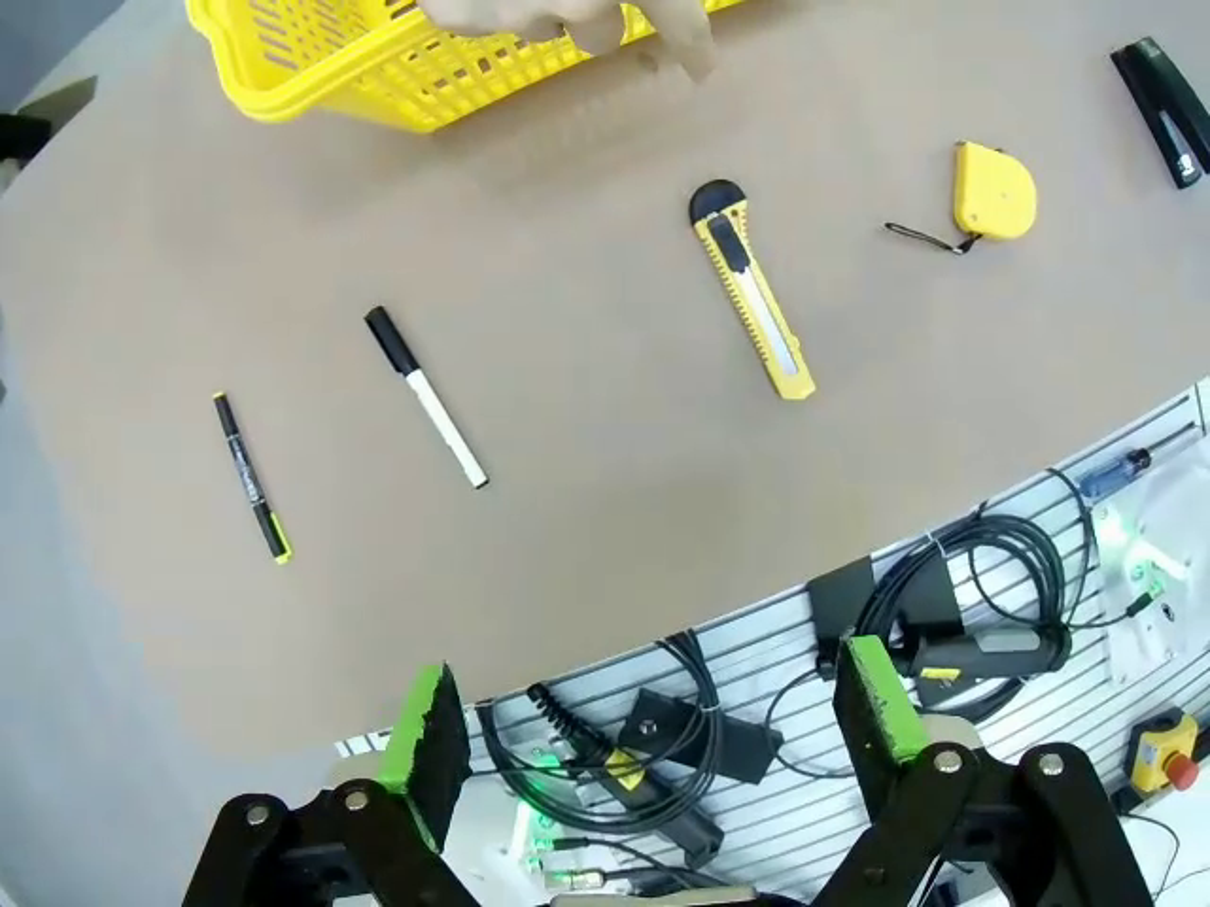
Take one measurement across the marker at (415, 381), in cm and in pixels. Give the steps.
Real size ≈ 13.8 cm
Endpoints: (371, 309), (480, 487)
Size in the image = √((480 - 371)² + (487 - 309)²) = 209 px
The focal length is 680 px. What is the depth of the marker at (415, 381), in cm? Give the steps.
Depth = focal length × real size / size in the image = 680 × 13.8 / 209 = 44.9 cm
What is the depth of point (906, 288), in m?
0.404
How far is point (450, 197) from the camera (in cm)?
41.7
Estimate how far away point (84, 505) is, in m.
0.483
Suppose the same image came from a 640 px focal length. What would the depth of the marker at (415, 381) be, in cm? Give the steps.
Depth = focal length × real size / size in the image = 640 × 13.8 / 209 = 42.3 cm
